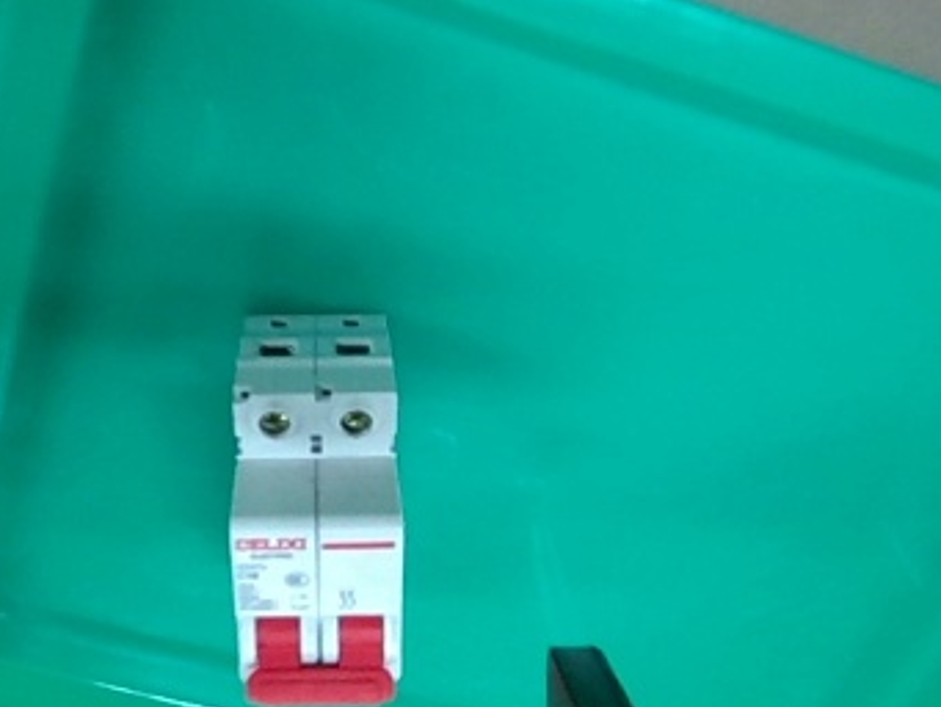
Question: Suppose the lens faces north horizontally: is the breaker more to the east or west of the image centre?
Answer: West

Question: Suppose the left side of the image were blacked out. Would the breaker be hidden?
Answer: Yes

Question: If the left and right halves of the photo were swapped, would the part of the green tray @ x=796, y=349 end up in the right half?
Answer: No

